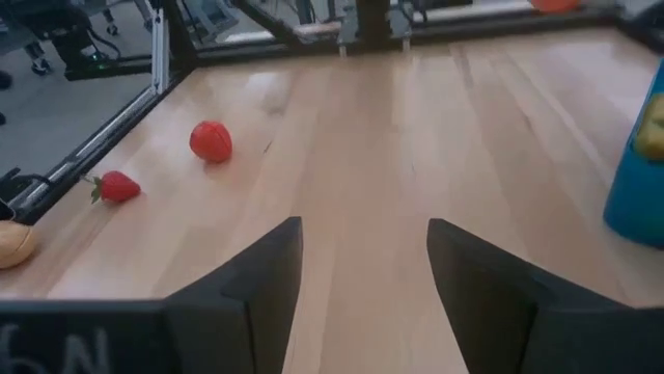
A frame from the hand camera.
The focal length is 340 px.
Where, right or left, would the tan potato-like toy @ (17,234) be in a top-bottom flipped copy of the picture?
Left

Of left or right, which half of the picture lacks the red strawberry @ (116,188)?
Right

